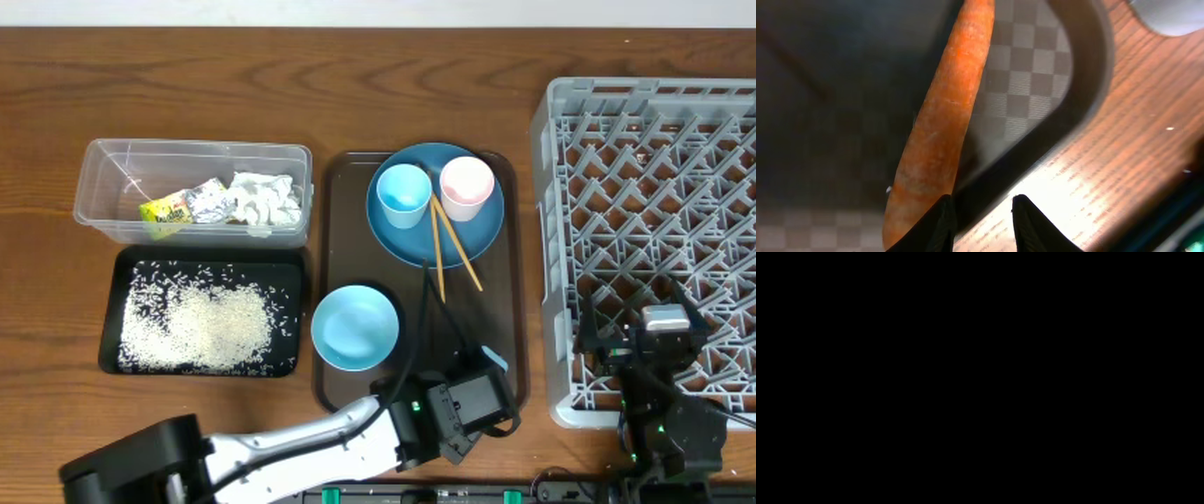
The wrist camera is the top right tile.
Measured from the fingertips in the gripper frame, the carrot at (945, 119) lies 1 cm to the left, 3 cm up and 2 cm forward.
